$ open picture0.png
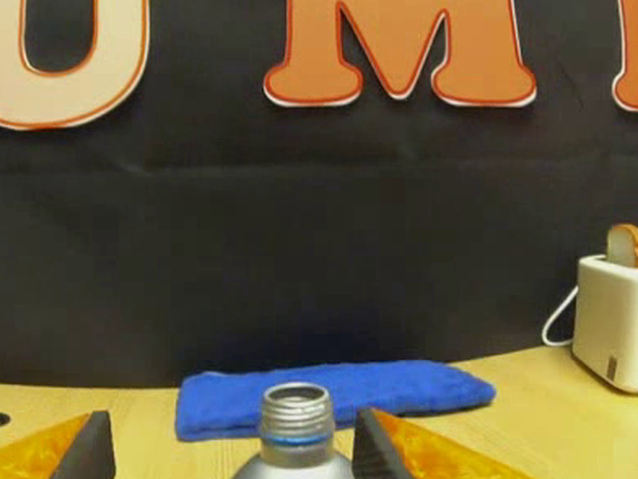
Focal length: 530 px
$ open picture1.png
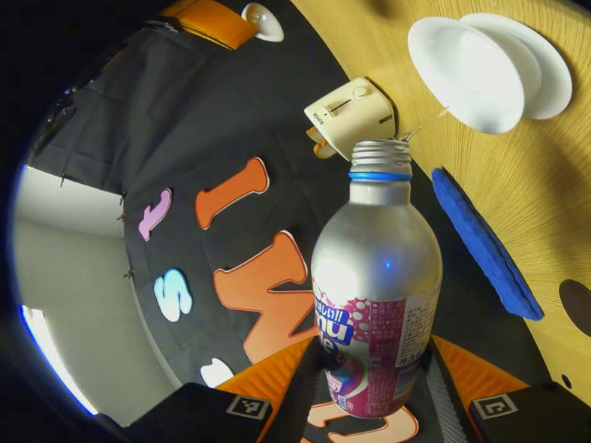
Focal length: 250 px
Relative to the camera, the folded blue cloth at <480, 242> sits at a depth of 25.6 cm.
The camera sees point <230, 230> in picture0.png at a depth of 49.1 cm.
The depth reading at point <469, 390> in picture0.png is 44.6 cm.
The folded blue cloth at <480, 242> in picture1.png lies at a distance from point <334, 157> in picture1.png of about 40.0 cm.
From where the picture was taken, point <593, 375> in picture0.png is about 49.1 cm away.
